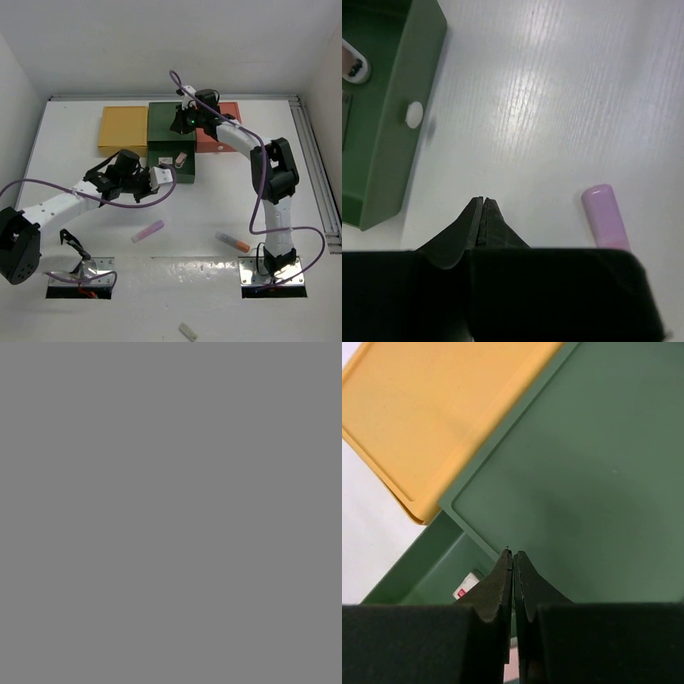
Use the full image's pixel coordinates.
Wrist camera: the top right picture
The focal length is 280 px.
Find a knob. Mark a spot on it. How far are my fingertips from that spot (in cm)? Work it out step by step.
Where the fingertips would meet: pixel (482, 206), depth ≈ 14.9 cm
Knob: pixel (414, 114), depth ≈ 21.7 cm
Forward = object depth - fingertip depth = 21.7 - 14.9 = 6.8 cm
Right of the fingertips ≈ -5.6 cm
Down from the fingertips ≈ -6.3 cm
Straight-line distance = √(forward² + right² + down²) = √(6.8² + (-5.6)² + (-6.3)²) = 10.8 cm
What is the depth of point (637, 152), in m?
0.231
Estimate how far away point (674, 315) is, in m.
0.231
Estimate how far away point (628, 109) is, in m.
0.231
